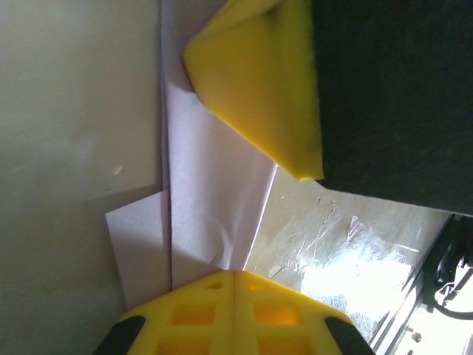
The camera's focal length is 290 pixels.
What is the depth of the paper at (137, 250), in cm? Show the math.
True size ≈ 1.4 cm
Edges: (115, 256), (169, 244)
Apparent size = √((169 - 115)² + (256 - 244)²) = 55 px
Depth = focal length · true size / apparent size = 290 · 1.4 / 55 = 7.4 cm
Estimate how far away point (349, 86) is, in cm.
4.0
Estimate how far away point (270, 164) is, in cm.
9.9
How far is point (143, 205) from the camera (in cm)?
7.1
